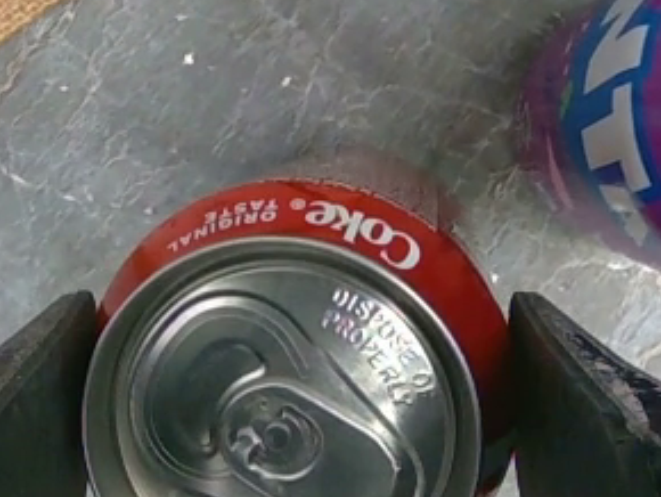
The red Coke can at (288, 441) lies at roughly one hundred seventeen millimetres from the camera.
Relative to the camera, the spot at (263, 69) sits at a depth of two hundred twenty-eight millimetres.
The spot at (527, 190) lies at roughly two hundred twenty-nine millimetres from the camera.
